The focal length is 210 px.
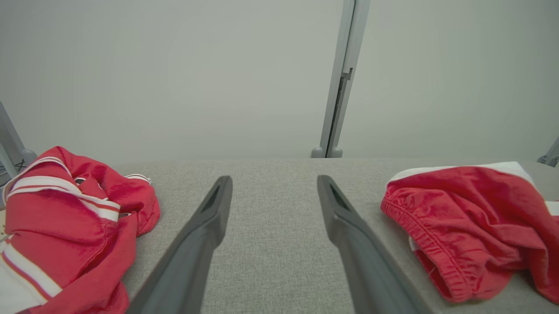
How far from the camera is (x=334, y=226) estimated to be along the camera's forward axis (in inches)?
3.24

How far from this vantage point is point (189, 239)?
0.071 metres

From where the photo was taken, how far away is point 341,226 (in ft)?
0.256

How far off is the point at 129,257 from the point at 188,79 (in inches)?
21.63

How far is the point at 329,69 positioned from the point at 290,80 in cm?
12.3

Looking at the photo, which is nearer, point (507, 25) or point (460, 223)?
point (460, 223)

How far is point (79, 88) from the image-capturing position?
0.579 m

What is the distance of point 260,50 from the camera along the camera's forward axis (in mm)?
592

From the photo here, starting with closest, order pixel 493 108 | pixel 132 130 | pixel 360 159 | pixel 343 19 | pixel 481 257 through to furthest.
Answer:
1. pixel 481 257
2. pixel 360 159
3. pixel 343 19
4. pixel 132 130
5. pixel 493 108

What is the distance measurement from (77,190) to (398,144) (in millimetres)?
886

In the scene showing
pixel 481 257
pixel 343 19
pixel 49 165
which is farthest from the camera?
pixel 343 19

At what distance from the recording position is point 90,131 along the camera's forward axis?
645mm

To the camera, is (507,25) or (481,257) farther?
(507,25)

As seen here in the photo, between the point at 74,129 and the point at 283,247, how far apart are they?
0.782m

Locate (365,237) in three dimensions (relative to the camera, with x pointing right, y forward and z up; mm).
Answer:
(28, 70, -23)

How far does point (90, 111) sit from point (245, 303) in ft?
2.443

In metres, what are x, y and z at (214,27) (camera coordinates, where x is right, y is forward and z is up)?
(-0.174, 0.551, 0.365)

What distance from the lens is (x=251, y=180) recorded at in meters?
0.345

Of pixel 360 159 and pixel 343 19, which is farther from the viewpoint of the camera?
pixel 343 19

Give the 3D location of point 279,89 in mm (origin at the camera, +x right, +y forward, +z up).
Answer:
(-3, 654, 235)

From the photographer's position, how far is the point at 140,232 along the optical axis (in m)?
0.233

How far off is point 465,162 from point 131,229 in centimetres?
62.3

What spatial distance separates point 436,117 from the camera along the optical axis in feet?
2.486
